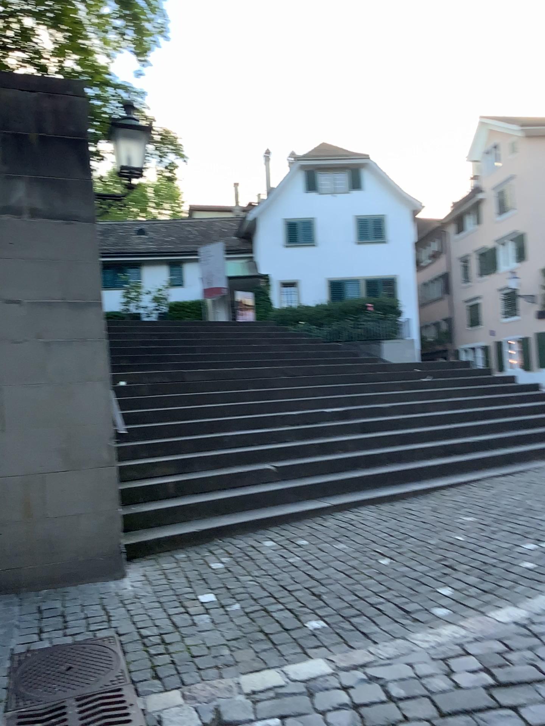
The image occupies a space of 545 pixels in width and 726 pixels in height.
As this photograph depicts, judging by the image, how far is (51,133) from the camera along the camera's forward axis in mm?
4219

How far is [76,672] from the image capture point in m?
2.78

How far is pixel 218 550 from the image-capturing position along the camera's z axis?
14.5 ft

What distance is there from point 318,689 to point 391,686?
312 millimetres

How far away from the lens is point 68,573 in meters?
3.96

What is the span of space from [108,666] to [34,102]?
3.60 meters

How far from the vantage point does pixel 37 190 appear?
13.6ft

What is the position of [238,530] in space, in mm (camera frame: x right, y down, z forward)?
(-261, 1391, 4785)

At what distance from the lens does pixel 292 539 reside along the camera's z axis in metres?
4.57

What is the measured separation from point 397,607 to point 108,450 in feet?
6.97

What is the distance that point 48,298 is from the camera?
162 inches

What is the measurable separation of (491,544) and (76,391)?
305cm

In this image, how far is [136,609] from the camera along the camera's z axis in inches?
137

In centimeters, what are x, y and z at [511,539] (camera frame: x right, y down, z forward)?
(168, 129, 422)

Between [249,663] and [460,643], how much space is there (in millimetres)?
1012

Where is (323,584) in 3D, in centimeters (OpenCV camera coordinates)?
(33, 143, 376)

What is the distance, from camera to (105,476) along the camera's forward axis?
4129 mm
